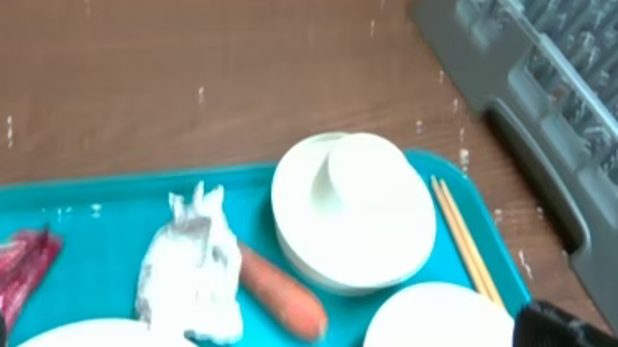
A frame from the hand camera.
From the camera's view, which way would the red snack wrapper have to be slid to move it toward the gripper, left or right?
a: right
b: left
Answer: a
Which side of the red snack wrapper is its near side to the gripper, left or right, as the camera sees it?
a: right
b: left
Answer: a
